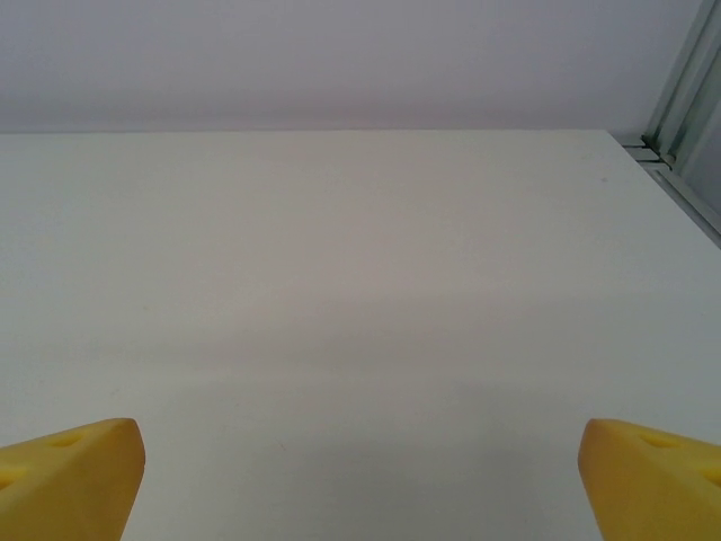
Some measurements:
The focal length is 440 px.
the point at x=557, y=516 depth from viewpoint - 16.3 centimeters
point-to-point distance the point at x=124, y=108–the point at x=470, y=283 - 40.3 centimeters
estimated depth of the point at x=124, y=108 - 45.1 centimeters
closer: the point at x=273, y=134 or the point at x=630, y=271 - The point at x=630, y=271
